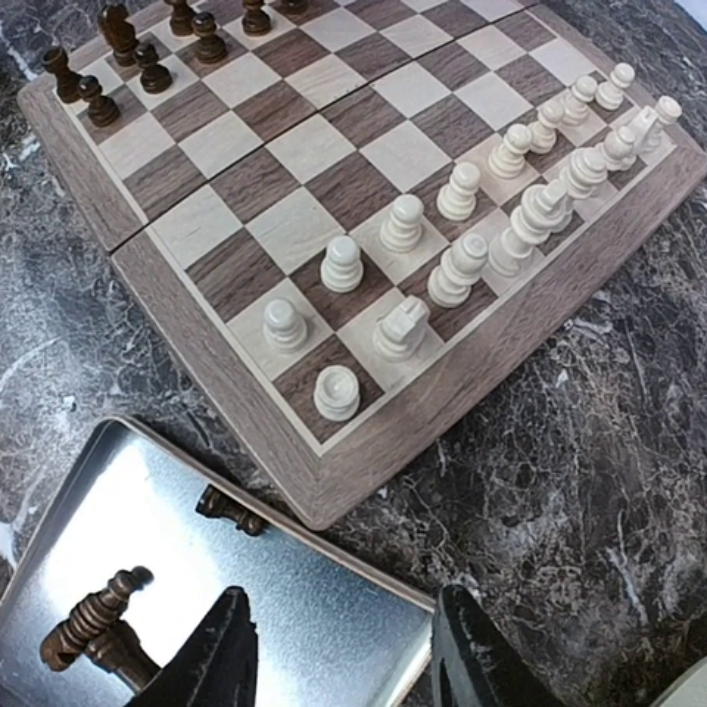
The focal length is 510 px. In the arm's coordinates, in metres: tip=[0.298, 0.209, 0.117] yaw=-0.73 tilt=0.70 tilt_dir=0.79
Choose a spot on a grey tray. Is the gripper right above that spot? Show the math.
Grey tray: at (345, 629)
Going straight down, the gripper lands at: (335, 552)
Gap right in the image ≈ 0.004 m
Gap up in the image ≈ -0.036 m
Image right, in the arm's axes = (cos(yaw), sin(yaw)) = (cos(-0.73), sin(-0.73)) = (0.745, -0.667)
Image up, in the arm's axes = (-sin(yaw), cos(yaw)) = (0.667, 0.745)
Move = gap right · image right + gap up · image up = 0.004 · (0.745, -0.667) + (-0.036) · (0.667, 0.745) = (-0.021, -0.029) m
New position = tip + move = (0.298, 0.209) + (-0.021, -0.029) = (0.277, 0.180) m
Distance to move = √((-0.021)² + (-0.029)²) = 0.036 m
Lined up (within 0.02 m)? 0.036 ≥ 0.02, so no
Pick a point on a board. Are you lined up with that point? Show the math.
Board: at (270, 155)
Going straight down, the gripper lands at: (335, 552)
Gap right in the image ≈ -0.029 m
Gap up in the image ≈ 0.164 m
Image right, in the arm's axes = (cos(yaw), sin(yaw)) = (cos(-0.73), sin(-0.73)) = (0.745, -0.667)
Image up, in the arm's axes = (-sin(yaw), cos(yaw)) = (0.667, 0.745)
Move = gap right · image right + gap up · image up = -0.029 · (0.745, -0.667) + 0.164 · (0.667, 0.745) = (0.088, 0.142) m
New position = tip + move = (0.298, 0.209) + (0.088, 0.142) = (0.386, 0.351) m
Distance to move = √(0.088² + 0.142²) = 0.167 m
Lined up (within 0.02 m)? 0.167 ≥ 0.02, so no
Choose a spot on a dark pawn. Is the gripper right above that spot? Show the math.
Dark pawn: at (102, 109)
Going straight down, the gripper lands at: (335, 552)
Gap right in the image ≈ -0.115 m
Gap up in the image ≈ 0.194 m
Image right, in the arm's axes = (cos(yaw), sin(yaw)) = (cos(-0.73), sin(-0.73)) = (0.745, -0.667)
Image up, in the arm's axes = (-sin(yaw), cos(yaw)) = (0.667, 0.745)
Move = gap right · image right + gap up · image up = -0.115 · (0.745, -0.667) + 0.194 · (0.667, 0.745) = (0.044, 0.221) m
New position = tip + move = (0.298, 0.209) + (0.044, 0.221) = (0.342, 0.430) m
Distance to move = √(0.044² + 0.221²) = 0.225 m
Lined up (within 0.02 m)? 0.225 ≥ 0.02, so no
